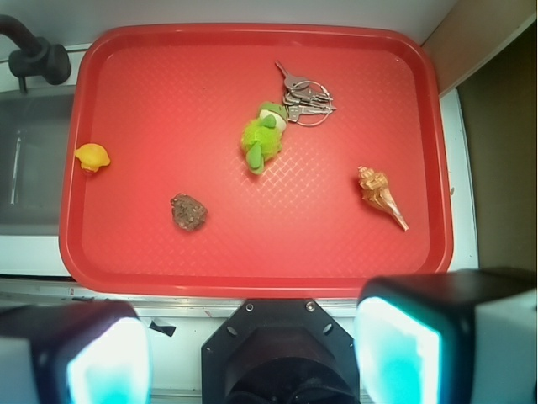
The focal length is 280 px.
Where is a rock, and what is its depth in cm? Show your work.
Position in the image: (188, 212)
Endpoints: (171, 202), (203, 224)
Size in the image = √((203 − 171)² + (224 − 202)²) = 39 px
Real size ≈ 3.8 cm
Depth = focal length × real size / size in the image = 280 × 3.8 / 39 = 27.3 cm
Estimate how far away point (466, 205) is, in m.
0.307
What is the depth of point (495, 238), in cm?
28.1
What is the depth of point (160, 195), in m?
0.300
